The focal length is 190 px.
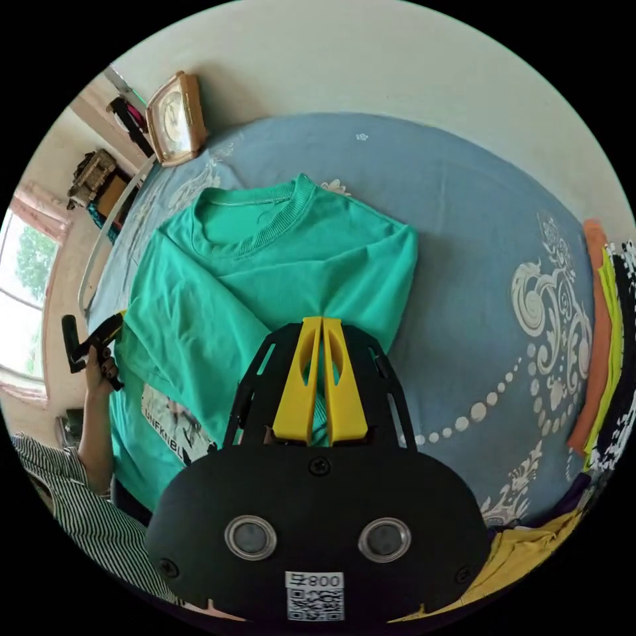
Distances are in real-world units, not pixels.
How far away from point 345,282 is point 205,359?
10.25 inches

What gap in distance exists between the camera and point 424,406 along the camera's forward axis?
21.0cm

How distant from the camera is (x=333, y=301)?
10.36 inches

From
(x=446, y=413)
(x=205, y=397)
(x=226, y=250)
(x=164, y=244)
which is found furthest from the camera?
(x=164, y=244)

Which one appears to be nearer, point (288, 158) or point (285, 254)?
point (285, 254)

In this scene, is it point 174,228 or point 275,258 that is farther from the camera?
point 174,228

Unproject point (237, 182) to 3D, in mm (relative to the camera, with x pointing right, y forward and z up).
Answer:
(-222, 383, 375)

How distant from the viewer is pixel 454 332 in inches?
8.63

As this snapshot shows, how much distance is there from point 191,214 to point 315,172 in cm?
34.5

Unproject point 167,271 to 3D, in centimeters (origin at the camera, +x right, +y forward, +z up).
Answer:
(-38.4, 36.1, 13.0)

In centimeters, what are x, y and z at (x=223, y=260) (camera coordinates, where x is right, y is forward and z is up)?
(-19.2, 32.6, 12.3)

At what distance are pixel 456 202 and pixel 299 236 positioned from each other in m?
0.303

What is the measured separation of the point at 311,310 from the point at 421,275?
171mm

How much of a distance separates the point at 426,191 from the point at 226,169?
567 millimetres

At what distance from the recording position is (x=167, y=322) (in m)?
0.330

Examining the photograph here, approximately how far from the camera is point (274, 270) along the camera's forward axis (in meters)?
0.285

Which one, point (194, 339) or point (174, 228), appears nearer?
point (194, 339)

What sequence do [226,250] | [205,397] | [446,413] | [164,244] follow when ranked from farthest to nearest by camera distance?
[164,244], [226,250], [205,397], [446,413]

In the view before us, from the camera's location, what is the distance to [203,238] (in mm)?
354

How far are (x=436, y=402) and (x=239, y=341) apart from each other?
28.8 cm

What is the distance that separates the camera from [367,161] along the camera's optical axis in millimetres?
301

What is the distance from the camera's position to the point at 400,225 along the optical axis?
0.259m

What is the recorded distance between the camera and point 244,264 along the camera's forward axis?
313 mm
